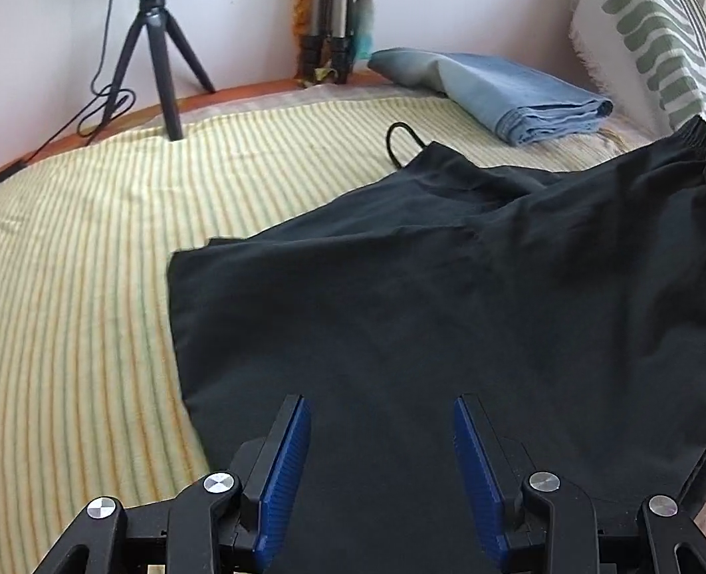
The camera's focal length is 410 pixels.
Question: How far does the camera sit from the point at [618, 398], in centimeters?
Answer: About 15.1 cm.

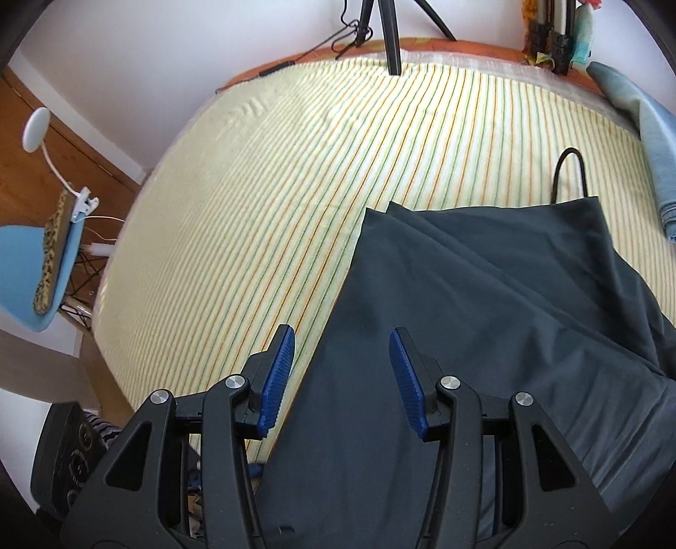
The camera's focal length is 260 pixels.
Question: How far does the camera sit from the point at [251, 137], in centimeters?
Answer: About 29.8 cm.

